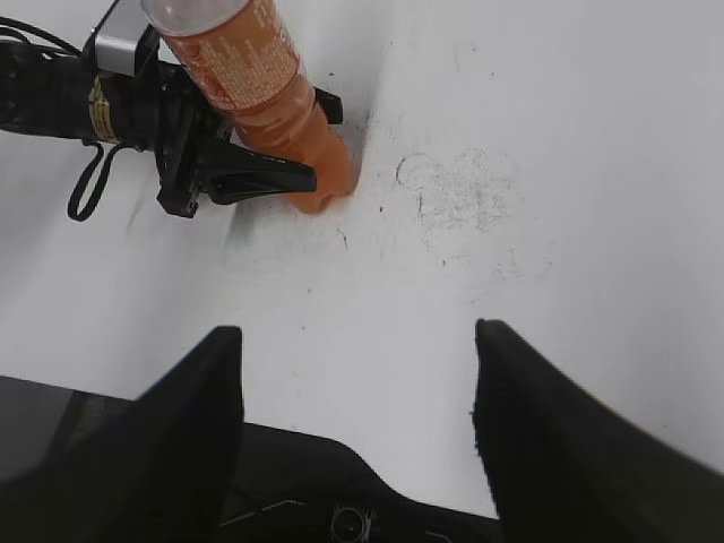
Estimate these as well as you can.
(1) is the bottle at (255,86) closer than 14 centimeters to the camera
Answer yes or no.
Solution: No
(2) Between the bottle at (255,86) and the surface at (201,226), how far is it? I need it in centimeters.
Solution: 18.3 centimeters or so.
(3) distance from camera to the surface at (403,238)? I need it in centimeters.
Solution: That's 38.4 centimeters.
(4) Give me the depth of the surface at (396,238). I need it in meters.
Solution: It's about 0.386 meters away.
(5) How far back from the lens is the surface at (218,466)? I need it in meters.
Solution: Somewhere near 0.101 meters.
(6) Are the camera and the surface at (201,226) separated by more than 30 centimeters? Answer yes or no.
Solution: Yes
